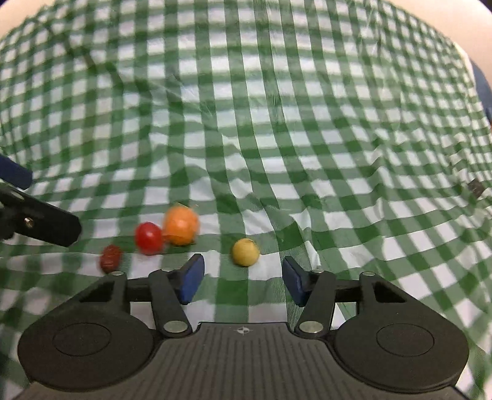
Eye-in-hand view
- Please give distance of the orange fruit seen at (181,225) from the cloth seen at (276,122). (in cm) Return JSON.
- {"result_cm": 27.1}
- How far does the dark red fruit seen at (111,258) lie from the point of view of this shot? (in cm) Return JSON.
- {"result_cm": 19.1}
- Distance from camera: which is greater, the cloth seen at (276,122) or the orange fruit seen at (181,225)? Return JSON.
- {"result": "cloth"}
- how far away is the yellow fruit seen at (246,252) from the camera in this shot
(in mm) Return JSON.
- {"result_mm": 203}
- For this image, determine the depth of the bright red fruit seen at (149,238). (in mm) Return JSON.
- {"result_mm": 205}
